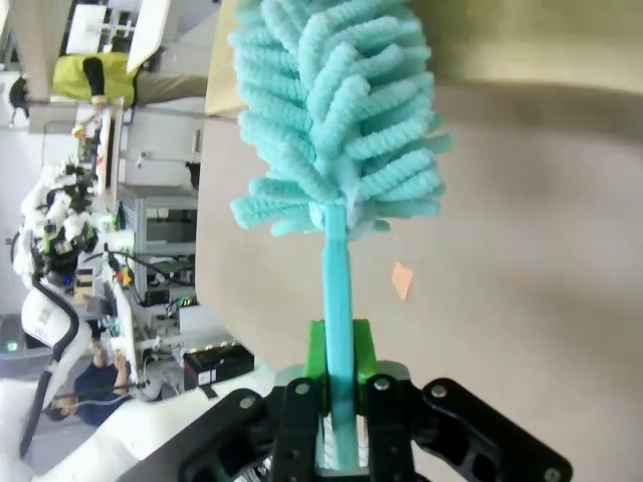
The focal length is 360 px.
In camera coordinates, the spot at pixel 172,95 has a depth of 6.5 feet.
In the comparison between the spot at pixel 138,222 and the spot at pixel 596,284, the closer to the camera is the spot at pixel 596,284.
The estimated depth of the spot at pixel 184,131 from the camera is 9.6 feet.
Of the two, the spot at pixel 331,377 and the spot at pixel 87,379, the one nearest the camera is the spot at pixel 331,377.
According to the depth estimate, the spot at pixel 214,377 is 6.3 feet from the camera.
